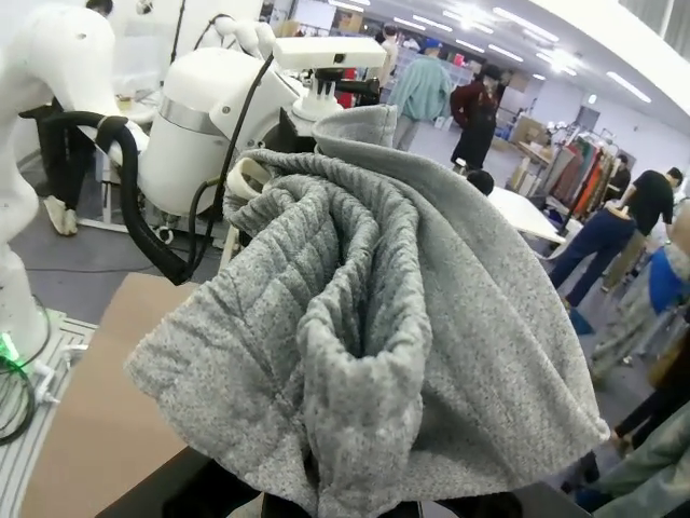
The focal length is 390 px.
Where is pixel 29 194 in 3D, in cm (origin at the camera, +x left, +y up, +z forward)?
(65.5, 15.5, 61.0)

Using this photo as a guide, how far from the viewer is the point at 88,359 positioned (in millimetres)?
625

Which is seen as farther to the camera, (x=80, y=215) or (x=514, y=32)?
(x=514, y=32)

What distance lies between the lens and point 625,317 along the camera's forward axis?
2.021 metres

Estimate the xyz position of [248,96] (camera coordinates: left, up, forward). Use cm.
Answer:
(7.0, 12.5, 25.8)

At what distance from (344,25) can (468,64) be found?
6.640 ft

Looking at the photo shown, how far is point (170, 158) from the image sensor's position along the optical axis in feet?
0.978

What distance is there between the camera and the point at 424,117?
11.648 ft

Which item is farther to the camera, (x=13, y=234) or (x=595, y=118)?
(x=595, y=118)

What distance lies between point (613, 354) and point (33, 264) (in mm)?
3672

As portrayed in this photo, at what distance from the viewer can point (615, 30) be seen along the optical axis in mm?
2797

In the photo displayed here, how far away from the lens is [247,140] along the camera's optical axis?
0.269 metres

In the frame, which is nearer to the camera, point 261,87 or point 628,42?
point 261,87

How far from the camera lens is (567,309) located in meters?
2.919

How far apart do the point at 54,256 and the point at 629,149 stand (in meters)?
7.298

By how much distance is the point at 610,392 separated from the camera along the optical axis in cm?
227.3

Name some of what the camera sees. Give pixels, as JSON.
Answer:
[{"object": "pants", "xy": [378, 323]}]

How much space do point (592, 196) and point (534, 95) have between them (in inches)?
92.99
